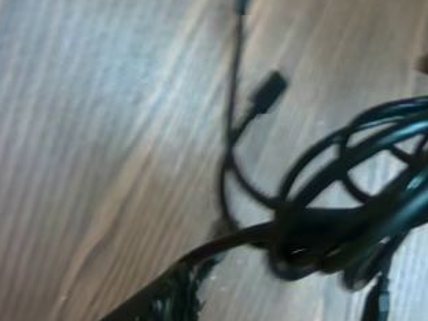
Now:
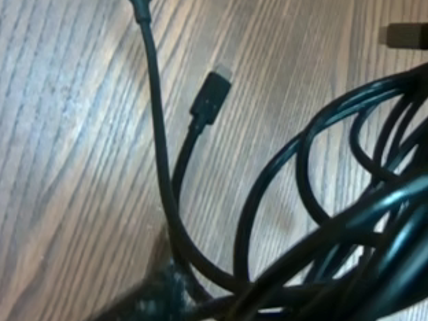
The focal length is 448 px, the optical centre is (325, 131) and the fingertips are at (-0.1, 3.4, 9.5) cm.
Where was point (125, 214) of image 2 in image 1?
[193, 182]
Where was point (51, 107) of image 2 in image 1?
[132, 72]
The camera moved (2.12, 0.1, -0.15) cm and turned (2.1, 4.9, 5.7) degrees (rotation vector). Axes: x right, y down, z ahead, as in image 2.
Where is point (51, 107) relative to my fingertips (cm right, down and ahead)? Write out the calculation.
Match in image 1: (132, 72)
Lens distortion: small, but there's too little parallax to triangulate reliably
Depth by eye: about 27.1 cm
Right of the camera = (x - centre x) * depth / focal length = (51 - 325) * 27.1 / 448 = -16.6 cm
Down from the camera = (y - centre y) * depth / focal length = (107 - 131) * 27.1 / 448 = -1.5 cm
From the fingertips = (right, down, depth) - fingertips = (-16.6, -1.5, 27.1) - (-0.1, 3.4, 9.5) = (-16.5, -4.9, 17.6) cm
If I closed now, would that point be between the fingertips? no
